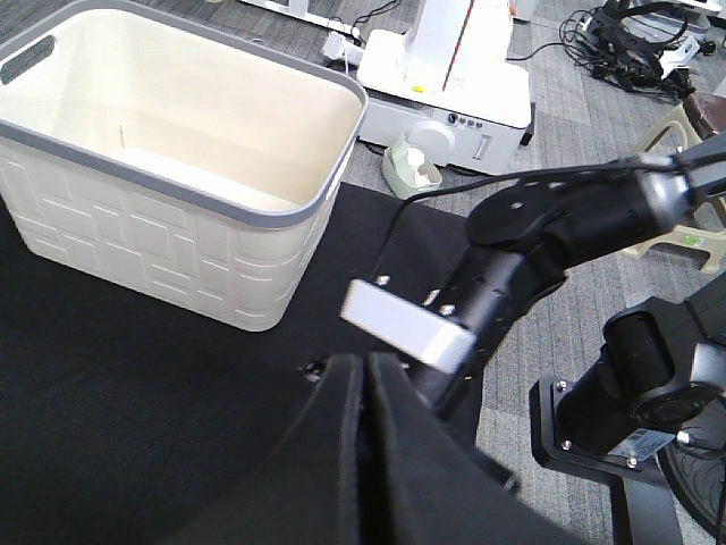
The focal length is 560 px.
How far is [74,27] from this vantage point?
611 millimetres

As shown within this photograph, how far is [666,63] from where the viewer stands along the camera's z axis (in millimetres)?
2561

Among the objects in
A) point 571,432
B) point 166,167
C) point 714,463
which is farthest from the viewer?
point 714,463

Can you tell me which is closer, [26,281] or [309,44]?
[26,281]

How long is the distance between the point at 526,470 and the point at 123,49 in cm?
114.3

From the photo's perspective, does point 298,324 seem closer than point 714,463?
Yes

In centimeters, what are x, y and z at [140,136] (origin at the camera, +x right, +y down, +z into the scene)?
(-29.3, -14.7, 74.8)

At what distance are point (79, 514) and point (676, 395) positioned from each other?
0.497 metres

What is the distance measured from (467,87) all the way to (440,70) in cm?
13.4

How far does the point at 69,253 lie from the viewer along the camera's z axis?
23.76 inches

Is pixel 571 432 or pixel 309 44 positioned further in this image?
pixel 309 44

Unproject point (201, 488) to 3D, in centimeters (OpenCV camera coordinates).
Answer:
(-14.4, 21.8, 51.1)

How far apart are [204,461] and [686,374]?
419 millimetres

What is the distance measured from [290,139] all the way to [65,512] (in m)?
0.451

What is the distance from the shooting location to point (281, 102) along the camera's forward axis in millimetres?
667

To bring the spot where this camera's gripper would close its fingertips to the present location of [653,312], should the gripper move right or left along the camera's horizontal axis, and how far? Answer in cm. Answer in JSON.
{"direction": "right", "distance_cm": 24.5}

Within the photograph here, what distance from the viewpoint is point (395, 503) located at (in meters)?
0.067

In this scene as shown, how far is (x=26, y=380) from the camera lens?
54.2cm

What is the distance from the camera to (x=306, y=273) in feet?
2.278

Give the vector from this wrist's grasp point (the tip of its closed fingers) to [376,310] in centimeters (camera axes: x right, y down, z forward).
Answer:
(1.1, 1.3, 27.4)

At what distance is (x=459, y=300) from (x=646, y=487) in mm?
321

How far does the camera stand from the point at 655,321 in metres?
0.471

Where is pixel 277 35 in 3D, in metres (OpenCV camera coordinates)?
(-0.343, -0.869, 2.310)

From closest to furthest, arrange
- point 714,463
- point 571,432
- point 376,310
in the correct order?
point 376,310
point 571,432
point 714,463

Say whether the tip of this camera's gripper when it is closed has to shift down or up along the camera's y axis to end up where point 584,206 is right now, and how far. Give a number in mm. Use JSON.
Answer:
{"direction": "up", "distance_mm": 60}

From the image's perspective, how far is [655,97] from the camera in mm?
2567

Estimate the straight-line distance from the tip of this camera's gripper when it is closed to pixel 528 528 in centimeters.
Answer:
6.2
